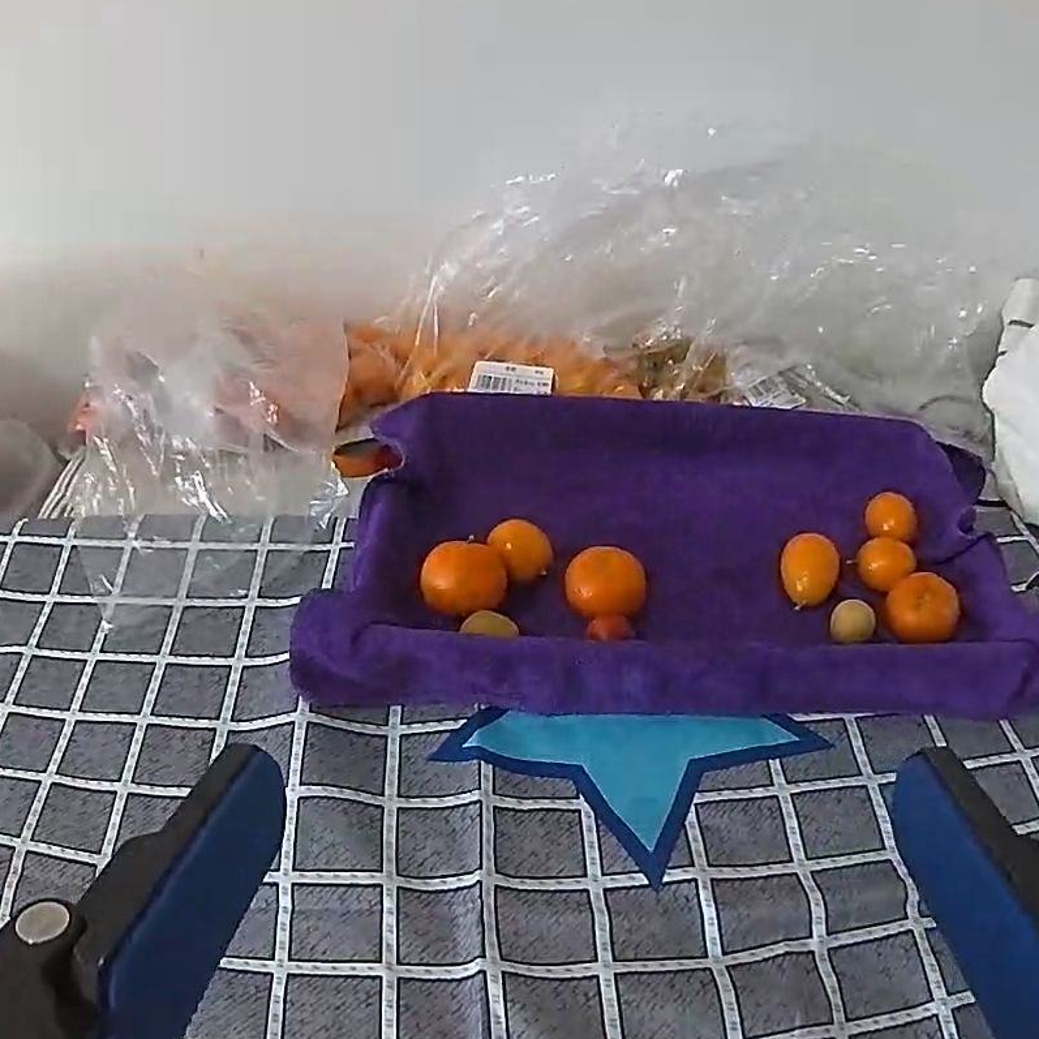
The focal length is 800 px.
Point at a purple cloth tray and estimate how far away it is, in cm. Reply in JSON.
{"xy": [700, 489], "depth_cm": 49.0}
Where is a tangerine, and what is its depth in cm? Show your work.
Pixel: (605, 583)
Edges: (563, 585), (645, 579)
Size in the image = sqrt((645 - 563)**2 + (585 - 579)**2) = 82 px
Physical size ~ 4.0 cm
Distance = focal length * physical size / size in the image = 800 * 4.0 / 82 = 39.0 cm
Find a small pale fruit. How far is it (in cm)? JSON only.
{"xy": [851, 625], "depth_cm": 38.5}
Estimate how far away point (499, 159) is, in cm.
53.7
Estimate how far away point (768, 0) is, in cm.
47.7
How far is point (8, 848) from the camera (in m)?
0.264
